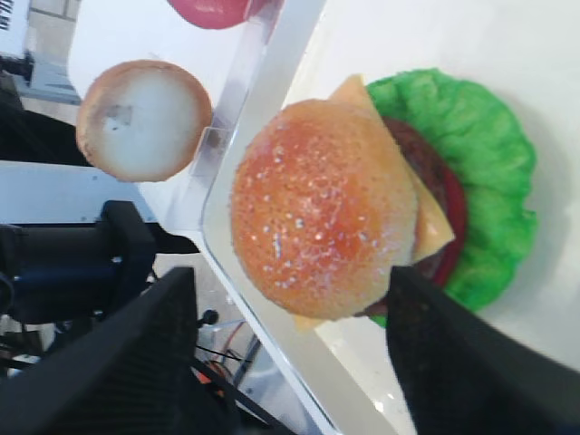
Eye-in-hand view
- How far away does point 532,227 sit from the point where this was shot?
[A] 16.3 centimeters [B] 11.3 centimeters
- A
- Check whether the distance from the camera to point 92,229 exceeds 20 centimeters.
[A] No [B] Yes
- B
- Calculate the distance from point 428,257 to point 563,200.
[A] 27.6 centimeters [B] 16.5 centimeters [C] 9.9 centimeters [D] 5.9 centimeters
- D
- How much distance lies between point 42,246 and point 484,333, point to point?
[A] 29.0 centimeters [B] 43.7 centimeters [C] 19.2 centimeters [D] 12.7 centimeters
- B
